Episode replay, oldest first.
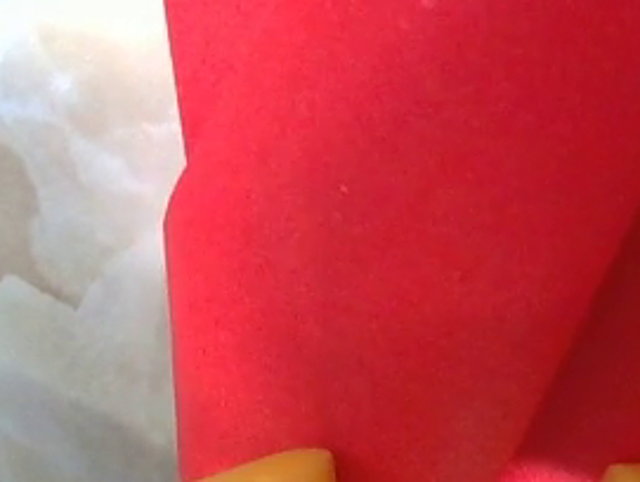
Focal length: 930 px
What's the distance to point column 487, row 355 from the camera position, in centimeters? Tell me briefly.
Approximately 8.9 cm.
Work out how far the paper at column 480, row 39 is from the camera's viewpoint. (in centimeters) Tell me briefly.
Roughly 7.8 cm from the viewpoint.
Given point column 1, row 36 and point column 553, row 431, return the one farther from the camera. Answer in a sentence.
The farther one is point column 1, row 36.
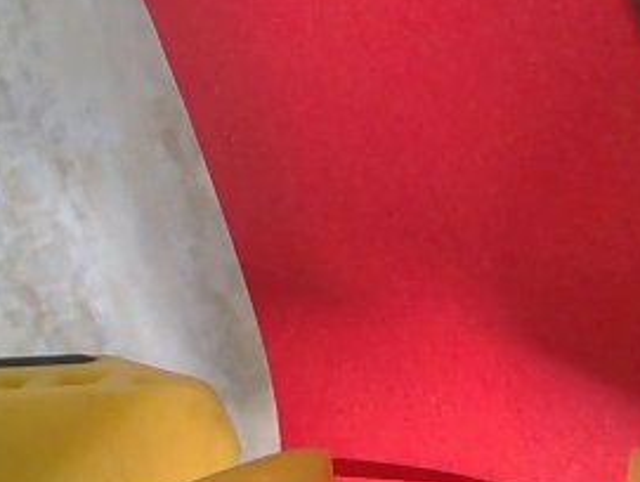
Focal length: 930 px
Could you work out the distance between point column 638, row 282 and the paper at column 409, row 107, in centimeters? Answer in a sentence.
They're about 3.6 cm apart.
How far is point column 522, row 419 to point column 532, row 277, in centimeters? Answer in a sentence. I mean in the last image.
It comes to 2.0 cm.
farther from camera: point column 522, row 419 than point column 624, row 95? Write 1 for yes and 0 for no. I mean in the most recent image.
1
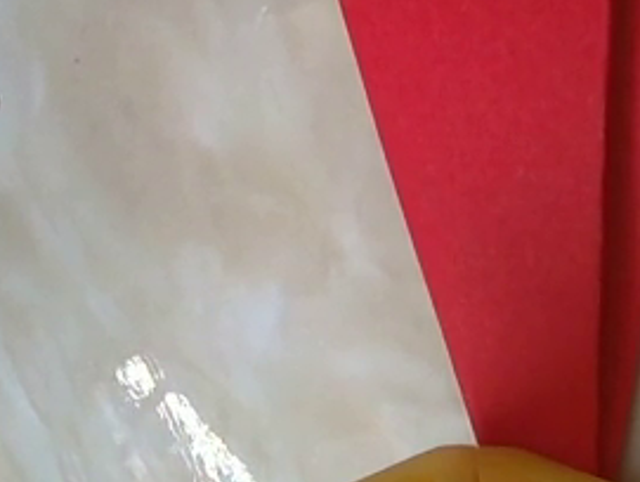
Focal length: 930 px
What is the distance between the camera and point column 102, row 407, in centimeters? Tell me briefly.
Somewhere near 15.5 cm.
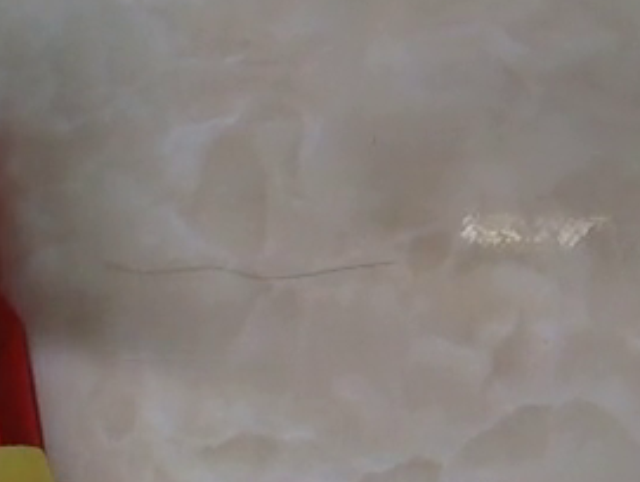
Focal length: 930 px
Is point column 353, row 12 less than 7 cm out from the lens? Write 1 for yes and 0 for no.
0
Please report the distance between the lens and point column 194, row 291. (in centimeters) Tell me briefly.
Estimated at 20.5 cm.
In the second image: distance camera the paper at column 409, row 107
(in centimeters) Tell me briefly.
Around 10.8 cm.
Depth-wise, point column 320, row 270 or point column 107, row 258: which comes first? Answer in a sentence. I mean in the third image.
Point column 320, row 270 is nearer the lens.
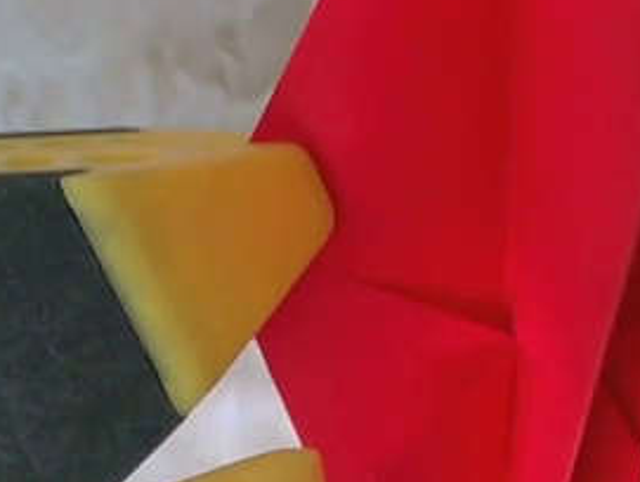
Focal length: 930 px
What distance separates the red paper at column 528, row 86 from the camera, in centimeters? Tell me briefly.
Looks like 13.1 cm.
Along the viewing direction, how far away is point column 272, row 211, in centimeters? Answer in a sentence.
I'd say 13.7 cm.
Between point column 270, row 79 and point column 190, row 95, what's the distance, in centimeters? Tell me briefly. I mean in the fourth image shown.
Just about 2.3 cm.
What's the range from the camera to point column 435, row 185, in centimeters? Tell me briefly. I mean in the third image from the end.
Close to 8.7 cm.
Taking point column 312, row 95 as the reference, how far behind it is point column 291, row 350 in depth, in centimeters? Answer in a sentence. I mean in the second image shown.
Point column 291, row 350 sits 3.2 cm further back.
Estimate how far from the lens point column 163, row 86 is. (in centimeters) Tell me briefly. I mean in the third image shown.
Close to 12.0 cm.
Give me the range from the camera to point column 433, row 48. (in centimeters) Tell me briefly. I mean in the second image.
Roughly 10.0 cm from the viewpoint.
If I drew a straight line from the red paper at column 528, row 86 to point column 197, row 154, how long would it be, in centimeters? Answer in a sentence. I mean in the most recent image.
It comes to 4.8 cm.
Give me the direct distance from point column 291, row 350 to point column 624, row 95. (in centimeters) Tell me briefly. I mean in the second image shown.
roughly 9.1 cm
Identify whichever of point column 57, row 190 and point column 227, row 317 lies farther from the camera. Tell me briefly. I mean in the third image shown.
Point column 57, row 190, by depth.
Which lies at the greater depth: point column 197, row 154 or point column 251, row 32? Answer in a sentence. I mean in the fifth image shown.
Point column 251, row 32 is further.
